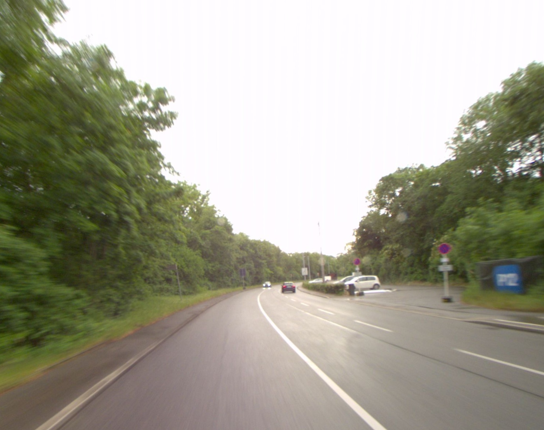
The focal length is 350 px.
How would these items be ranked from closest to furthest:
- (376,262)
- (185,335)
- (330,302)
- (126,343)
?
(126,343)
(185,335)
(330,302)
(376,262)

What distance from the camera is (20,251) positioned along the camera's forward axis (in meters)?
7.63

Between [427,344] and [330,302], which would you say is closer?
[427,344]

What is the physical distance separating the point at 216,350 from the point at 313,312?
34.1 feet

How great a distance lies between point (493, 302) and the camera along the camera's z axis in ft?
52.7

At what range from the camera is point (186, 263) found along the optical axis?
35422mm

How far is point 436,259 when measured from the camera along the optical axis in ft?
133

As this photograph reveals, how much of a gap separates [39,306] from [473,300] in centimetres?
1845

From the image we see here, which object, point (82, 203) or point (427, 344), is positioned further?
point (82, 203)

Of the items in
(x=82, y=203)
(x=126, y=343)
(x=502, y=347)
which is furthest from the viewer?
(x=82, y=203)

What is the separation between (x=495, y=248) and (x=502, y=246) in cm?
33

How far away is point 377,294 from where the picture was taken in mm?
30838

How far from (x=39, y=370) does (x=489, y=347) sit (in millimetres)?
9832

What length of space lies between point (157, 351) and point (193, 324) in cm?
581

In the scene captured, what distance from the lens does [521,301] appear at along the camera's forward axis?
14365mm

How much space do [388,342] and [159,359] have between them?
232 inches

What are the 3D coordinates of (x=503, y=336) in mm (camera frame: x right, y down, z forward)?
(6347, 3397, 10103)

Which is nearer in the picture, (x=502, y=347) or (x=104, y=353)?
(x=104, y=353)

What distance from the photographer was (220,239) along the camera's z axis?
150 ft

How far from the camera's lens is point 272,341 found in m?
9.55

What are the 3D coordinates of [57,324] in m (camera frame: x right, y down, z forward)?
(-5.66, 2.80, 8.40)

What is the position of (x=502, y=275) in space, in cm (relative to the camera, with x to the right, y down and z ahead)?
(1036, 290, 1715)

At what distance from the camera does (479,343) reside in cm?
897
